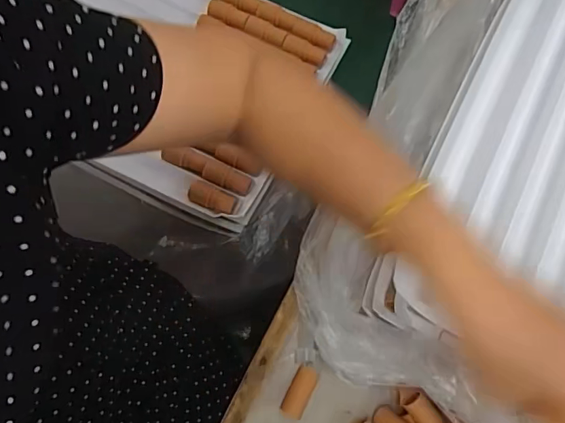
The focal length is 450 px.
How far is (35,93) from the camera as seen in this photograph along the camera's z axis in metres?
0.197

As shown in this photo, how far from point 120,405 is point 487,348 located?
1.107 ft

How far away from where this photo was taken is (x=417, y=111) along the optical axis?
51.8 cm

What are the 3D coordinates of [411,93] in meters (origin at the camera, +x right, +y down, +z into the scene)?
(0.144, -0.132, 0.520)

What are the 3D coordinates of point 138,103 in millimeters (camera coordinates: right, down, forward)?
(-79, -59, 251)

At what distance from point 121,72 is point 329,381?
33.5cm

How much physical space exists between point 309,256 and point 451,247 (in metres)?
0.184

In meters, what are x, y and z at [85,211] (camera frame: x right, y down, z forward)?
(-0.302, 0.001, 0.691)

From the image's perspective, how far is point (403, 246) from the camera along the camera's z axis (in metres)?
0.269

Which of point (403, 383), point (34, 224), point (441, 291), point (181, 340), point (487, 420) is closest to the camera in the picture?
point (34, 224)

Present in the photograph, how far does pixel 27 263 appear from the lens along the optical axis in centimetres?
19.5

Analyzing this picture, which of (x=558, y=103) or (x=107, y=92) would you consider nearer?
(x=107, y=92)

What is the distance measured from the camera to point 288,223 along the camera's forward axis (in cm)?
73.2

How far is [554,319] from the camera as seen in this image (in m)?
0.239

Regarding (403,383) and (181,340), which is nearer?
(403,383)

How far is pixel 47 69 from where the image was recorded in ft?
0.658

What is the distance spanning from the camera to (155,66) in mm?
257

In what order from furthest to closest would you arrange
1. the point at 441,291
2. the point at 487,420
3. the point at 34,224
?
the point at 487,420
the point at 441,291
the point at 34,224

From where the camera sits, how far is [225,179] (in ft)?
1.807

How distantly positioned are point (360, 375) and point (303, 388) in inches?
2.17

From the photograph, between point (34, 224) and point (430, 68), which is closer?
point (34, 224)

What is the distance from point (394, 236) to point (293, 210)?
462 millimetres
